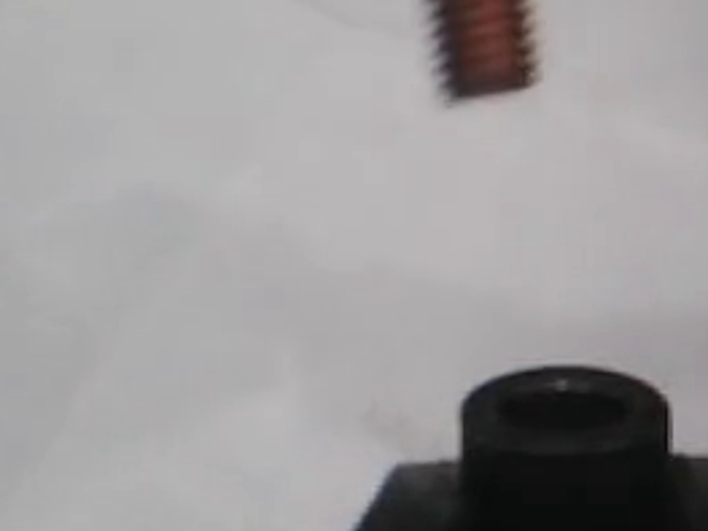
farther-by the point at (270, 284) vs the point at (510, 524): 19.8 inches
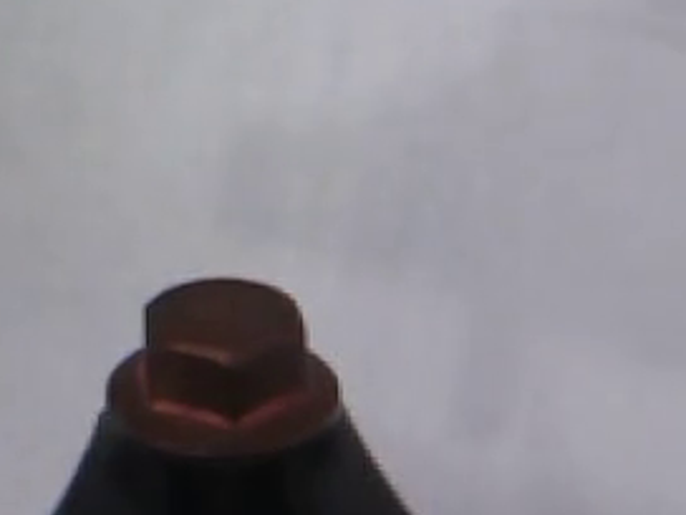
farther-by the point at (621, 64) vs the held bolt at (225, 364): 6.1 inches
